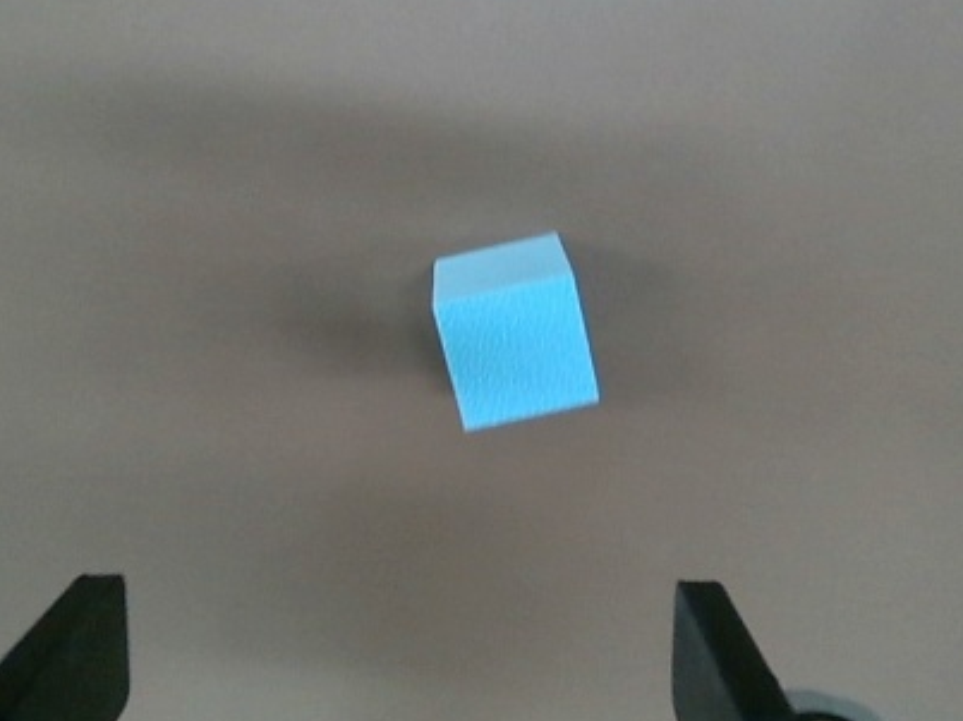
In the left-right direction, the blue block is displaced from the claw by 1.1 inches right.
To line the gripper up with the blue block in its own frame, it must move 0.9 inches up.
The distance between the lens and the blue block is 15.2 inches.
